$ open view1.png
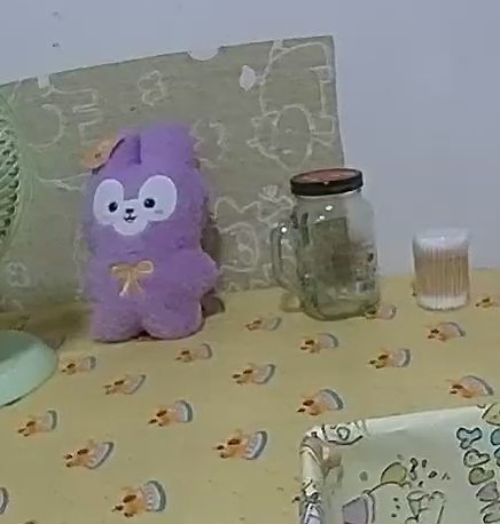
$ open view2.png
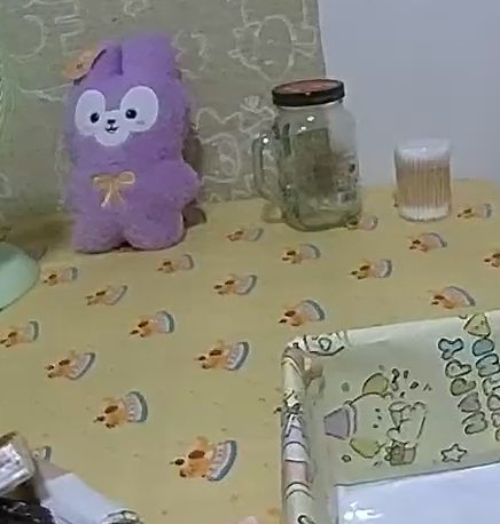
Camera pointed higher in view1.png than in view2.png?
yes
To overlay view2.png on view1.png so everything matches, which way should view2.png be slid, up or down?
down
